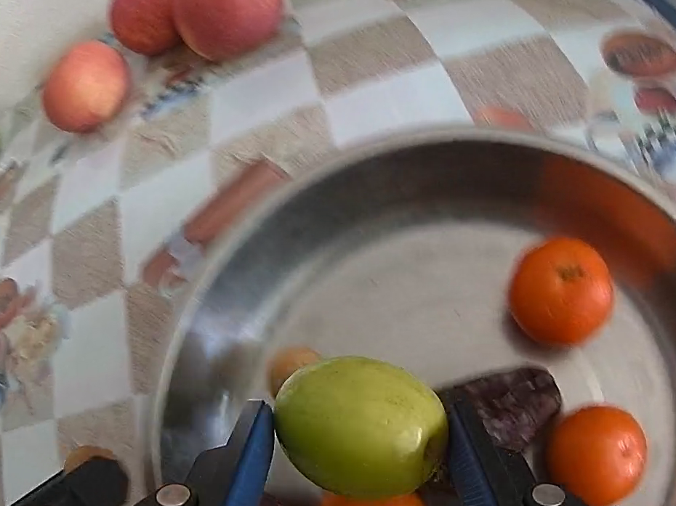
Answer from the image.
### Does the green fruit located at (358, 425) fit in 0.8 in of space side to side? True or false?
false

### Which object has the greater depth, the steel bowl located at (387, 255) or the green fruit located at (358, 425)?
The farther one is the steel bowl.

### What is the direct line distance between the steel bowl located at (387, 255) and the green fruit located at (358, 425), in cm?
Around 9.7 cm, point to point.

